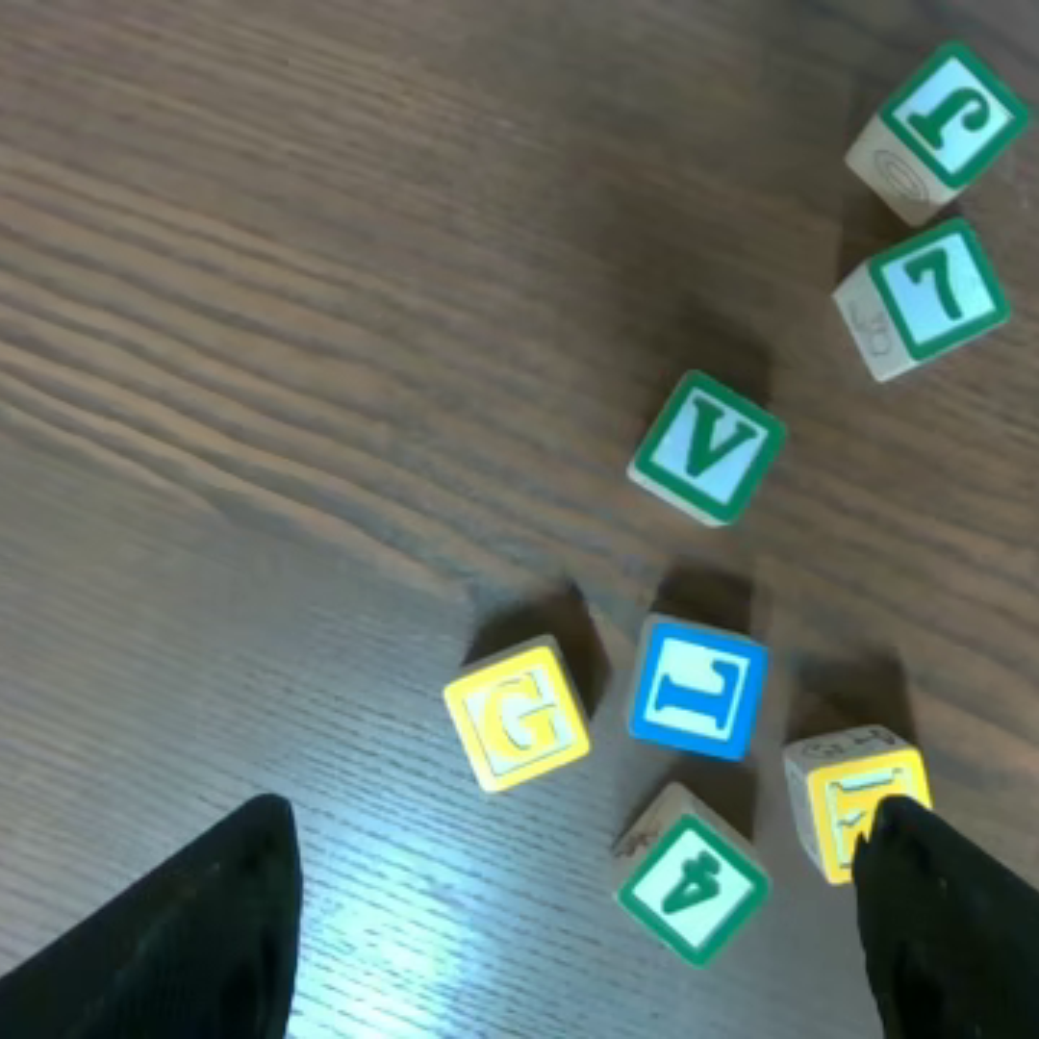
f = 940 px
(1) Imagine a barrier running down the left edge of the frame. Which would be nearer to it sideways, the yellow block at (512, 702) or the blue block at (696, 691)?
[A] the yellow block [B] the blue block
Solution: A
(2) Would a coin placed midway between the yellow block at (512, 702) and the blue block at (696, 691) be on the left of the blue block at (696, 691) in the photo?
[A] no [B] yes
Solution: B
